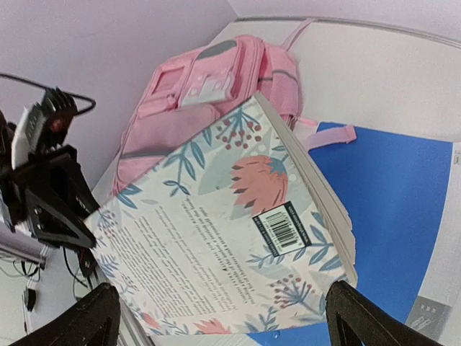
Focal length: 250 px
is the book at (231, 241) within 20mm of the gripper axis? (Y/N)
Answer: Y
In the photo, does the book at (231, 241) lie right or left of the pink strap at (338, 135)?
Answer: left
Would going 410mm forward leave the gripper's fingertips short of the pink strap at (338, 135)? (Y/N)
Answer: N
